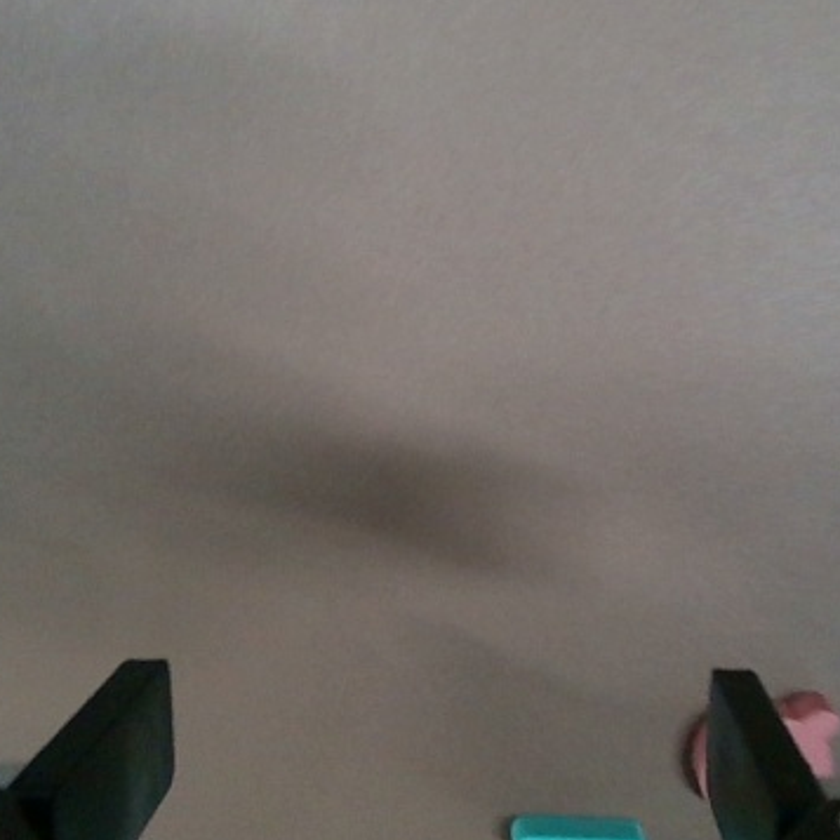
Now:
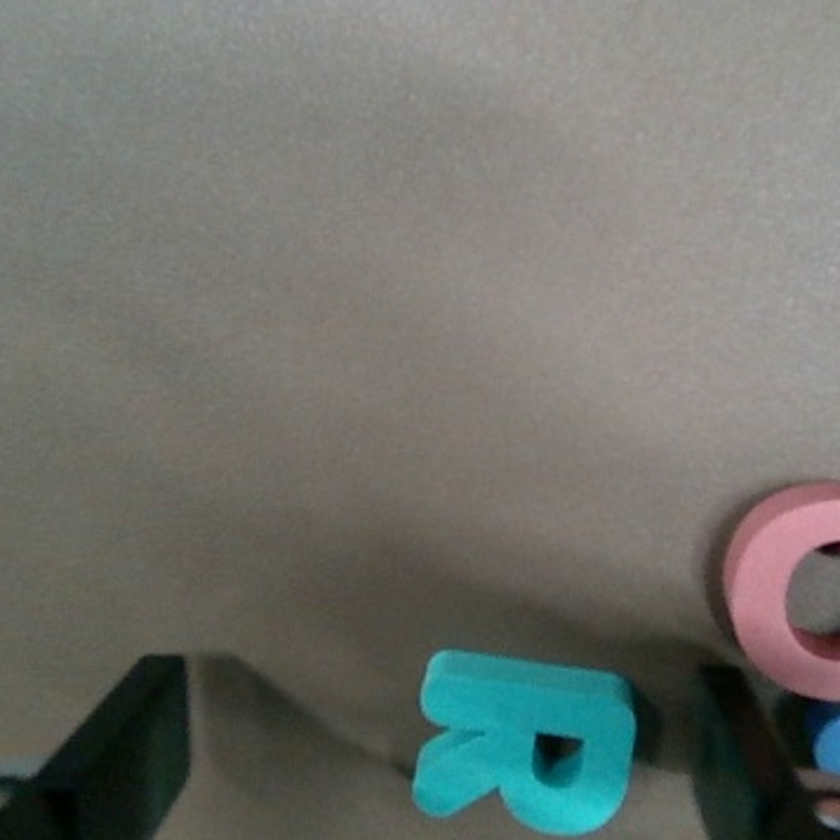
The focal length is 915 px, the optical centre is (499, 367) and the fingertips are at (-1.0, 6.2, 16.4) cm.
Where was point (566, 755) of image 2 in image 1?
out of view
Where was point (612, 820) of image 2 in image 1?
out of view
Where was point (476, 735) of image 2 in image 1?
out of view
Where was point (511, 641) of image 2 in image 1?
[565, 804]
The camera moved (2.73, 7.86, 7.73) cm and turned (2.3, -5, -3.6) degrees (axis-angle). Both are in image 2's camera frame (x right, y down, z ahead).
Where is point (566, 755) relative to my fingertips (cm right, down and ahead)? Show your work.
Same point in image 1: out of view, so can't triangulate
Depth ≈ 14.8 cm
Right of the camera = (x − centre x) × depth ÷ focal length = (566 − 499) × 14.8 ÷ 915 = 1.1 cm
Down from the camera = (y − centre y) × depth ÷ focal length = (755 − 367) × 14.8 ÷ 915 = 6.3 cm
Offset = (right, down, depth) − fingertips = (1.1, 6.3, 14.8) − (-1.0, 6.2, 16.4) = (2.1, 0.1, -1.6) cm
Between the fingers? maybe
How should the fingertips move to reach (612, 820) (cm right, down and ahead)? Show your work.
Same point in image 1: out of view, so can't triangulate
Depth ≈ 15.1 cm
Right of the camera = (x − centre x) × depth ÷ focal length = (612 − 499) × 15.1 ÷ 915 = 1.9 cm
Down from the camera = (y − centre y) × depth ÷ focal length = (820 − 367) × 15.1 ÷ 915 = 7.5 cm
Offset = (right, down, depth) − fingertips = (1.9, 7.5, 15.1) − (-1.0, 6.2, 16.4) = (2.9, 1.3, -1.3) cm
Between the fingers? maybe
